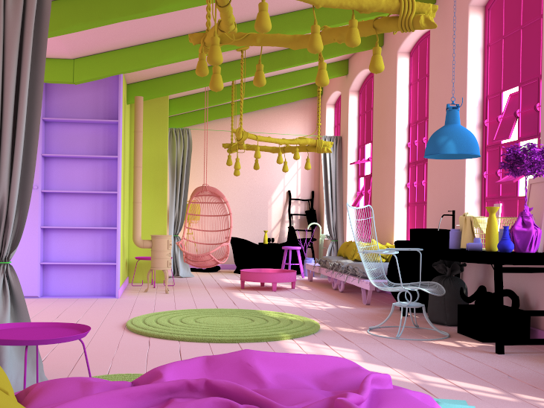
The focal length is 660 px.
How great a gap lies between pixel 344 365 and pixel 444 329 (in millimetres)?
3979

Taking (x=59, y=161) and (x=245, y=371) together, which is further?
(x=59, y=161)

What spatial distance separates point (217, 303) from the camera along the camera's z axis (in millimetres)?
8299

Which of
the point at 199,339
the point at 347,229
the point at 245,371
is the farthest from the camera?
the point at 347,229

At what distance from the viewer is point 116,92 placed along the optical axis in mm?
8891

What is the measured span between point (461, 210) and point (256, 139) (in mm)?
3179

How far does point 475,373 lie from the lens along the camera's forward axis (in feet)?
15.2

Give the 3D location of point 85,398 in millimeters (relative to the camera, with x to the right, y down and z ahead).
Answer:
(-619, 645, 2145)

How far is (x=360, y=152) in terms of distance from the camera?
12.4 m

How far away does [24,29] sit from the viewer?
4126mm

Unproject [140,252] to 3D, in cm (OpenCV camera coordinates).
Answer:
(-218, 79, 1080)

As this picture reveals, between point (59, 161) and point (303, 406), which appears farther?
point (59, 161)

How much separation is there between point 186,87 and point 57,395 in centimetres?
805

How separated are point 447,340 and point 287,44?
2.97m

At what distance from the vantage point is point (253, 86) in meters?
12.2

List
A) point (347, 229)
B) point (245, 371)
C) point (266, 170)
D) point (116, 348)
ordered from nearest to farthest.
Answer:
point (245, 371) → point (116, 348) → point (347, 229) → point (266, 170)

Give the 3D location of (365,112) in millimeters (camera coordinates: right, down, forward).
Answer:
(1697, -1650, 12123)

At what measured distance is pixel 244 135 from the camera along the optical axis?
30.8ft

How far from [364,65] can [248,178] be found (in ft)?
13.1

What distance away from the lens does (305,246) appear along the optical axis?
13314 millimetres

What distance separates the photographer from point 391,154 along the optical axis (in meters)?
10.0

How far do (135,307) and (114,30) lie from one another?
3.14m
